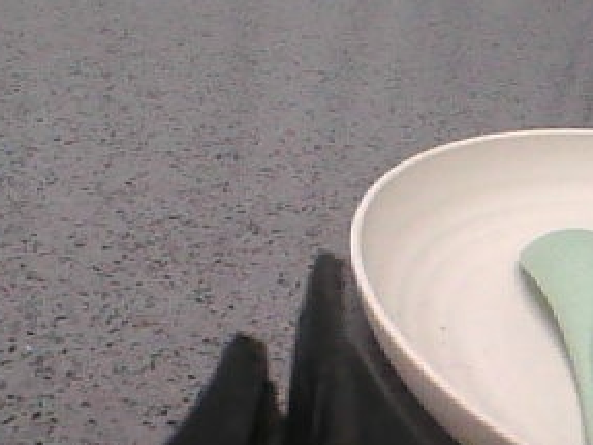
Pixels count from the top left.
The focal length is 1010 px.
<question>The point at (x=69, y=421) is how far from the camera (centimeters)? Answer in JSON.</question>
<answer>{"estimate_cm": 24.8}</answer>
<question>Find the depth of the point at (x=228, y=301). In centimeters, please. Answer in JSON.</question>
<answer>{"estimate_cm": 30.5}</answer>
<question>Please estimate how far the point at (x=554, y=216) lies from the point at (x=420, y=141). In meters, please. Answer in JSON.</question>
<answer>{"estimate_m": 0.095}</answer>
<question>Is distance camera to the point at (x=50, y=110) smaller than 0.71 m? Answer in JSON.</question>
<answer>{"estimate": true}</answer>
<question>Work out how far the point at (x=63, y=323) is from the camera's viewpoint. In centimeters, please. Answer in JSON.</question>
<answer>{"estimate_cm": 28.5}</answer>
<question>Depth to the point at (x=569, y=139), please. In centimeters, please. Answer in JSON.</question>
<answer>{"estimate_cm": 37.1}</answer>
